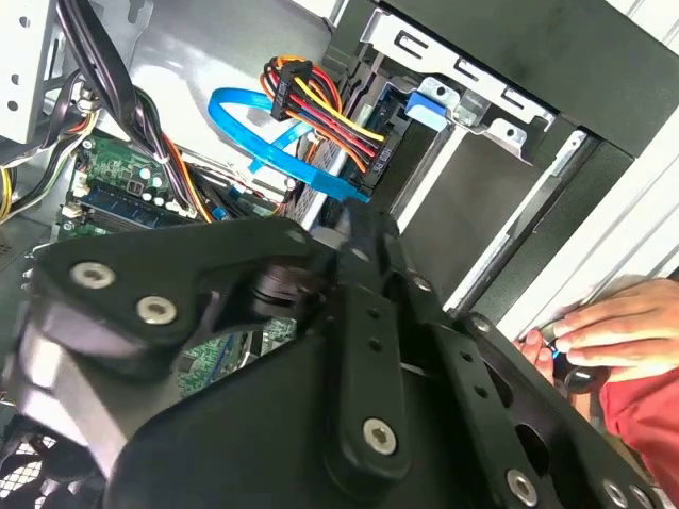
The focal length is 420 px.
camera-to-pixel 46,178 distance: 30.7cm.
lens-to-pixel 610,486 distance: 7.7cm.
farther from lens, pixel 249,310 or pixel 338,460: Pixel 249,310.
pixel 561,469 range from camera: 8.5cm.
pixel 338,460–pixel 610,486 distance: 5.5cm.
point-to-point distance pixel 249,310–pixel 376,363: 4.0cm.
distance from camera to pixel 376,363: 7.7cm.
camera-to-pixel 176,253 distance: 8.3cm.
